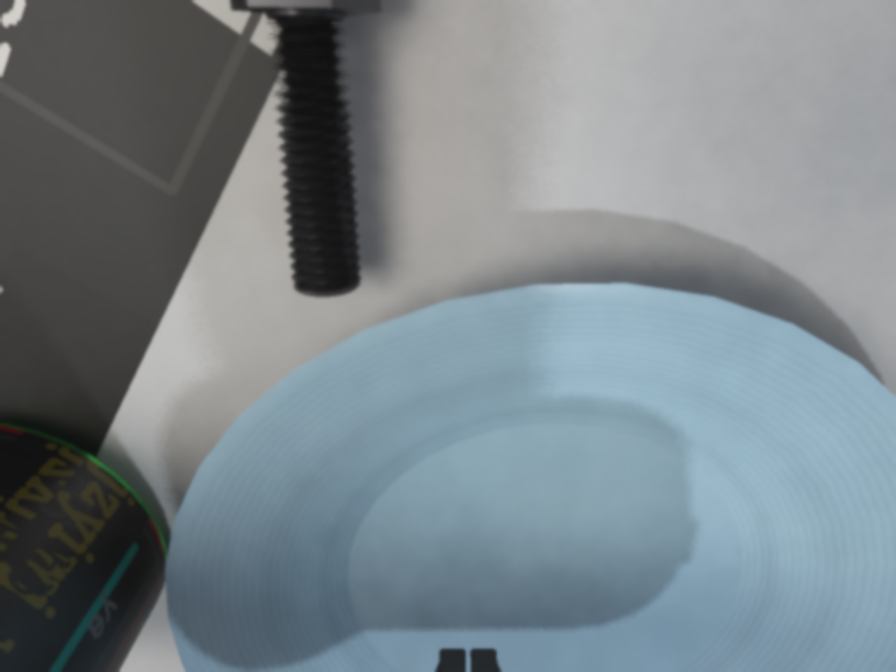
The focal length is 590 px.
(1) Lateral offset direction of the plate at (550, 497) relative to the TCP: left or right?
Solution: right
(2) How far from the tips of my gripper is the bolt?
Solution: 4.4 inches
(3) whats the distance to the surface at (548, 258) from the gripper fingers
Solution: 3.5 inches
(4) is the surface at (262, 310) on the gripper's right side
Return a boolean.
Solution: false
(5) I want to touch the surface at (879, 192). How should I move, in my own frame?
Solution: 2.8 inches to the right, 3.9 inches up and 0.8 inches forward
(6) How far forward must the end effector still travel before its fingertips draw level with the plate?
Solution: 0.6 inches
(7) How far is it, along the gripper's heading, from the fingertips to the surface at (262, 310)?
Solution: 0.7 inches
